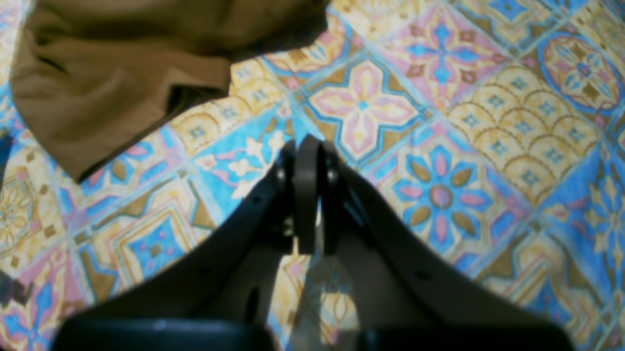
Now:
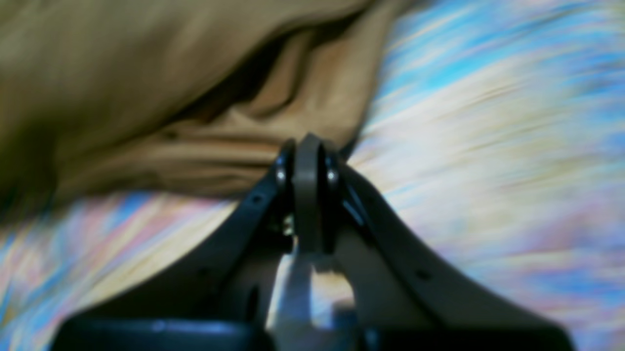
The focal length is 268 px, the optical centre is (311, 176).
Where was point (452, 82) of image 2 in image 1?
out of view
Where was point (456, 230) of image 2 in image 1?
[377, 25]
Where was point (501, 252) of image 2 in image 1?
[402, 34]
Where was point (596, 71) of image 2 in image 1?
out of view
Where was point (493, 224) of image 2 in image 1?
[398, 21]
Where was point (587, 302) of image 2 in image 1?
[447, 52]
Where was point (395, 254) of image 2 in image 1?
on the gripper
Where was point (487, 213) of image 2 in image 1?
[395, 16]
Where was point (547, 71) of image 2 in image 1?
out of view
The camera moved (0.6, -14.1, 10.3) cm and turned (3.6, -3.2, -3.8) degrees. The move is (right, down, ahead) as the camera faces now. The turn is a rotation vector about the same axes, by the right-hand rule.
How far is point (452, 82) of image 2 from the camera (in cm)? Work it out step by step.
In image 1: out of view, so can't triangulate
Depth by eye ≈ 16.8 cm
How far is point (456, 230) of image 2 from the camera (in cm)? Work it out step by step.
In image 1: (377, 25)
Lens distortion: small
Without the rotation = (377, 25) rotated by (-3.6, 3.2, 3.8) degrees = (400, 49)
Shift in y = 49 - 230 = -181 px
Pixels from centre = 49 - 176 = -127 px
Depth = (focal length · move down - pixels from centre · move ahead) / shift = (268 · (-14.1) - (-127) · 10.3) / (-181) = (-3778.8 - (-1308.1)) / (-181) = -2470.7 / (-181) = 13.7 cm
